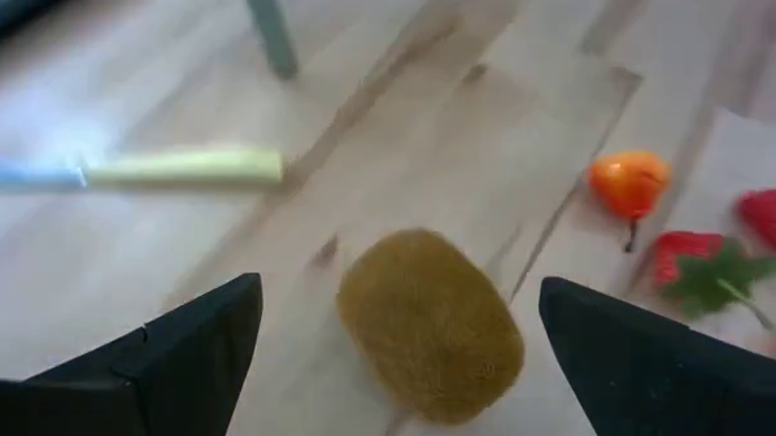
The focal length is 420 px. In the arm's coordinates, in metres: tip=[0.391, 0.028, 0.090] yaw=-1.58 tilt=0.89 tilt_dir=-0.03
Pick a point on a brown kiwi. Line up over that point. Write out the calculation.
Brown kiwi: pixel (430, 322)
Spot straight below the gripper: (391, 331)
Offset right in the image ≈ 0.012 m
Offset up in the image ≈ 0.002 m
Image right, in the arm's axes = (cos(yaw), sin(yaw)) = (cos(-1.58), sin(-1.58)) = (-0.009, -1.000)
Image up, in the arm's axes = (-sin(yaw), cos(yaw)) = (1.000, -0.009)
Move = offset right × image right + offset up × image up = 0.012 × (-0.009, -1.000) + 0.002 × (1.000, -0.009) = (0.002, -0.012) m
Target = tip + move = (0.391, 0.028) + (0.002, -0.012) = (0.393, 0.016) m
Distance to move = √(0.002² + (-0.012)²) = 0.012 m
Lined up before the move (within 0.02 m)? 0.012 < 0.02, so yes
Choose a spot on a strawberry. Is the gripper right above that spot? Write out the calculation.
Strawberry: pixel (689, 260)
Spot straight below the gripper: (391, 331)
Offset right in the image ≈ 0.124 m
Offset up in the image ≈ 0.033 m
Image right, in the arm's axes = (cos(yaw), sin(yaw)) = (cos(-1.58), sin(-1.58)) = (-0.009, -1.000)
Image up, in the arm's axes = (-sin(yaw), cos(yaw)) = (1.000, -0.009)
Move = offset right × image right + offset up × image up = 0.124 × (-0.009, -1.000) + 0.033 × (1.000, -0.009) = (0.032, -0.124) m
Target = tip + move = (0.391, 0.028) + (0.032, -0.124) = (0.423, -0.096) m
Distance to move = √(0.032² + (-0.124)²) = 0.128 m
Lined up (within 0.02 m)? 0.128 ≥ 0.02, so no
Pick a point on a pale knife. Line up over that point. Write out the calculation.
Pale knife: pixel (121, 173)
Spot straight below the gripper: (391, 331)
Offset right in the image ≈ -0.138 m
Offset up in the image ≈ 0.095 m
Image right, in the arm's axes = (cos(yaw), sin(yaw)) = (cos(-1.58), sin(-1.58)) = (-0.009, -1.000)
Image up, in the arm's axes = (-sin(yaw), cos(yaw)) = (1.000, -0.009)
Move = offset right × image right + offset up × image up = -0.138 × (-0.009, -1.000) + 0.095 × (1.000, -0.009) = (0.096, 0.137) m
Target = tip + move = (0.391, 0.028) + (0.096, 0.137) = (0.487, 0.165) m
Distance to move = √(0.096² + 0.137²) = 0.167 m
Lined up before the move (within 0.02 m)? 0.167 ≥ 0.02, so no
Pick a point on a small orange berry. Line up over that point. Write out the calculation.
Small orange berry: pixel (631, 183)
Spot straight below the gripper: (391, 331)
Offset right in the image ≈ 0.111 m
Offset up in the image ≈ 0.072 m
Image right, in the arm's axes = (cos(yaw), sin(yaw)) = (cos(-1.58), sin(-1.58)) = (-0.009, -1.000)
Image up, in the arm's axes = (-sin(yaw), cos(yaw)) = (1.000, -0.009)
Move = offset right × image right + offset up × image up = 0.111 × (-0.009, -1.000) + 0.072 × (1.000, -0.009) = (0.071, -0.112) m
Target = tip + move = (0.391, 0.028) + (0.071, -0.112) = (0.462, -0.084) m
Distance to move = √(0.071² + (-0.112)²) = 0.133 m
Lined up before the move (within 0.02 m)? 0.133 ≥ 0.02, so no
